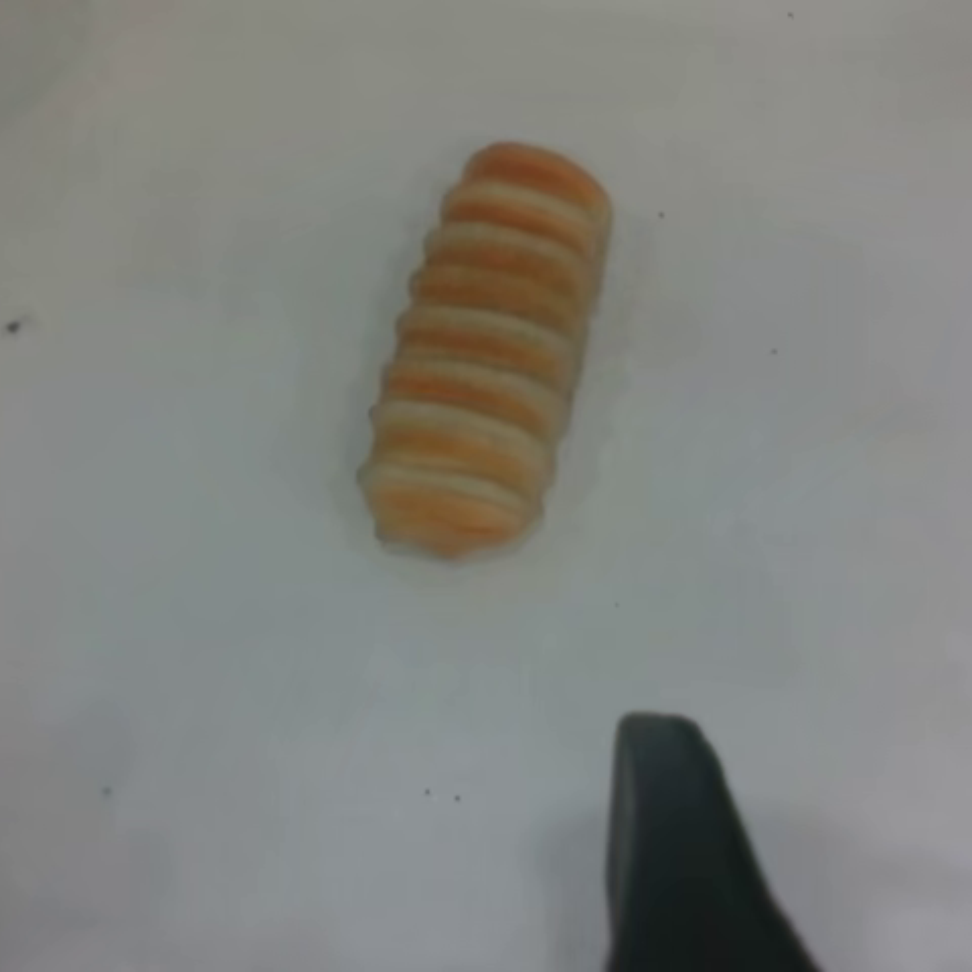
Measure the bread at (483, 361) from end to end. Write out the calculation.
Physical size ≈ 14.4 cm
Edges: (434, 552), (539, 148)
Size in pixels = √((539 − 434)² + (552 − 148)²) = 417 px
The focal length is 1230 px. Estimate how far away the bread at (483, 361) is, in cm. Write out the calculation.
Distance from the camera = focal length × physical size ÷ size in pixels = 1230 × 14.4 ÷ 417 = 42.5 cm
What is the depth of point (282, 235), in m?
0.464
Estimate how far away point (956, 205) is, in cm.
44.5
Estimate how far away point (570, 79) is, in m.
0.472
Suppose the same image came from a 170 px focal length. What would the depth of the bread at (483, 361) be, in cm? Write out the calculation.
Distance from the camera = focal length × physical size ÷ size in pixels = 170 × 14.4 ÷ 417 = 5.9 cm
